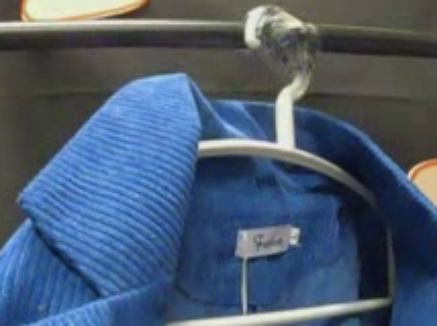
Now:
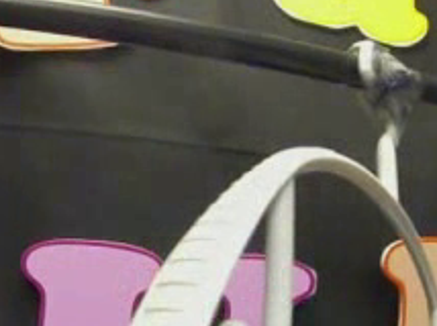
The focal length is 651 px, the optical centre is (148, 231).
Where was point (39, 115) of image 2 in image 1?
[76, 82]
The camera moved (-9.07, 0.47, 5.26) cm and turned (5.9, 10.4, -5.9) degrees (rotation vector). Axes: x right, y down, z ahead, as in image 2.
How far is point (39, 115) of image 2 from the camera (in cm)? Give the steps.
Same point in image 1: (76, 82)
Lens distortion: too large to triangulate
Estimated depth ≈ 68.2 cm
